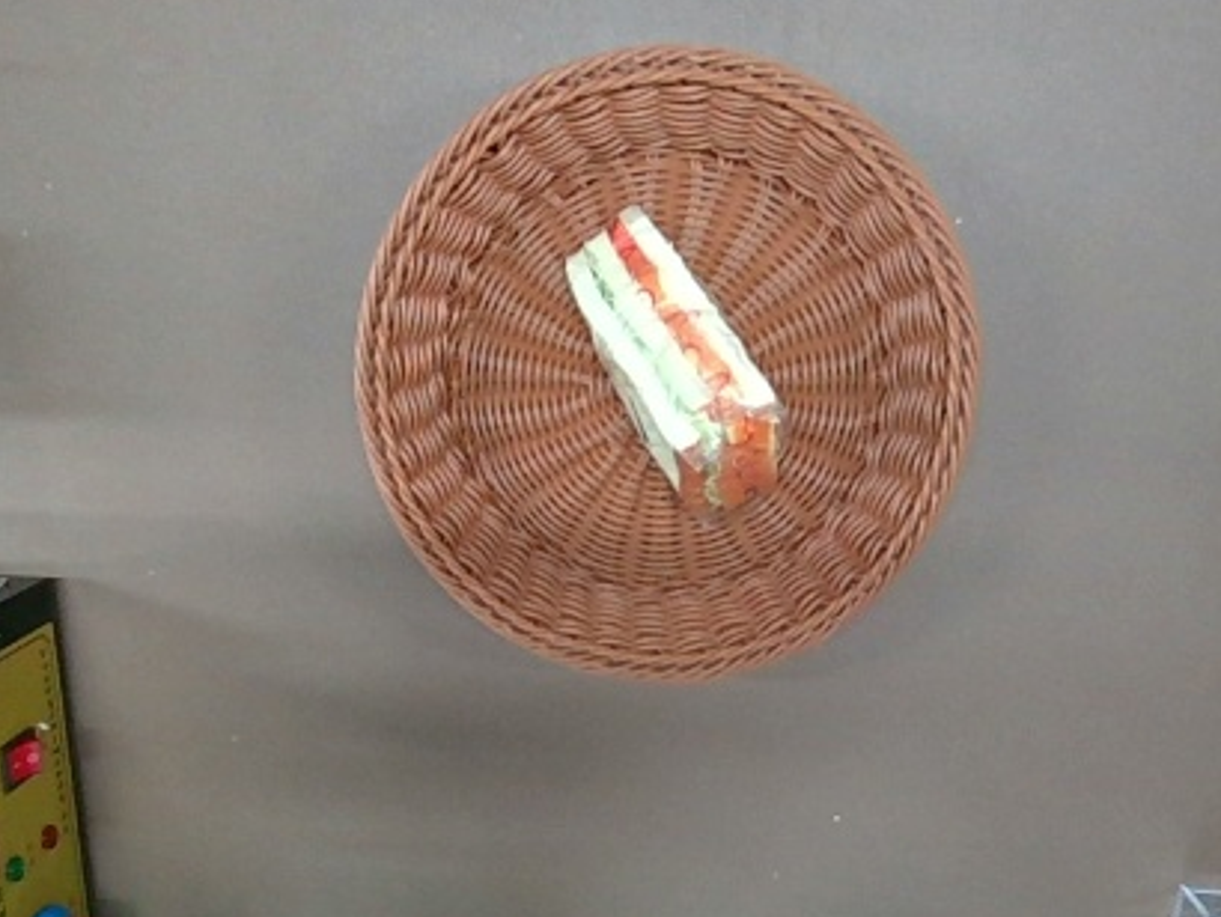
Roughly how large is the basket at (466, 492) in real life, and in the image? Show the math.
Physical size ≈ 29.1 cm
Edge pixels: (667, 49), (667, 677)
Size in the image = 677 - 49 = 628 px
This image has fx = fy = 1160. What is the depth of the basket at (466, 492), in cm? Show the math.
Distance = focal length * physical size / size in the image = 1160 * 29.1 / 628 = 53.8 cm
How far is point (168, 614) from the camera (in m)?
0.647
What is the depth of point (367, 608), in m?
0.640
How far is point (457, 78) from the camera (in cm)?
55.9
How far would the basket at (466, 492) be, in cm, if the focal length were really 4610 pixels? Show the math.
Distance = focal length * physical size / size in the image = 4610 * 29.1 / 628 = 213.6 cm
